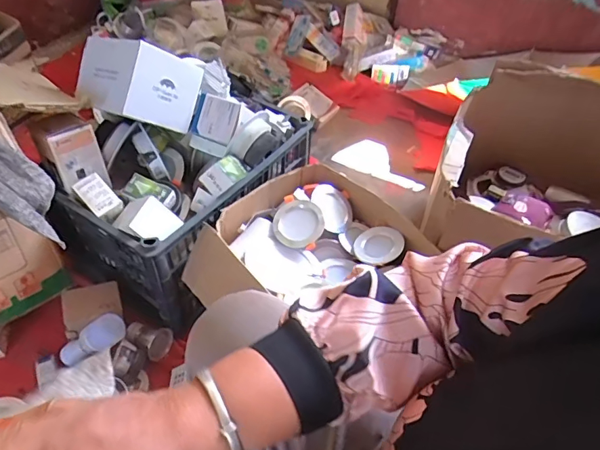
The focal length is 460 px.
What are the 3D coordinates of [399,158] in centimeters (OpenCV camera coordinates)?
(30.7, -20.3, 140.5)

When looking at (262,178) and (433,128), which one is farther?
(433,128)

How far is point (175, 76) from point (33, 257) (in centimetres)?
42.2

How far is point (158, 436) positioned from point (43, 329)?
0.912 meters

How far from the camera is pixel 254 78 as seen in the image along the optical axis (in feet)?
4.876

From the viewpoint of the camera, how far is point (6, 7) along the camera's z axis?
166.4 cm

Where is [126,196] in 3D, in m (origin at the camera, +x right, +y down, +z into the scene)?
(-0.325, -0.054, 0.859)

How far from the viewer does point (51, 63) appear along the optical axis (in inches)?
71.89

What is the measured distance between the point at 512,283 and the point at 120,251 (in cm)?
74.3

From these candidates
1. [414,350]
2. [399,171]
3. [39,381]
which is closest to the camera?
[414,350]

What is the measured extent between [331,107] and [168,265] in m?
0.910

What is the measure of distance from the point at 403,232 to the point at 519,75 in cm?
47.6

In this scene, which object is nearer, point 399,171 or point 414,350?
point 414,350

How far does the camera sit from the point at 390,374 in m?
0.323

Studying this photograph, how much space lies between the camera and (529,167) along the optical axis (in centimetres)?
107.1

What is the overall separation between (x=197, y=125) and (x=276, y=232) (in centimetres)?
28.7

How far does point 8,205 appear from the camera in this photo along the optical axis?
0.671 m

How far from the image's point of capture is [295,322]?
0.324 metres

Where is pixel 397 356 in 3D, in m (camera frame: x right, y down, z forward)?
(0.069, 0.093, 0.326)

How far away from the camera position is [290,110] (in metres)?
1.445

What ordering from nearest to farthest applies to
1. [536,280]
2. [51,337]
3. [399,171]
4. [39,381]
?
[536,280] < [39,381] < [51,337] < [399,171]

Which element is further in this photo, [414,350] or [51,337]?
[51,337]

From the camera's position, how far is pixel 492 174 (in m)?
1.157
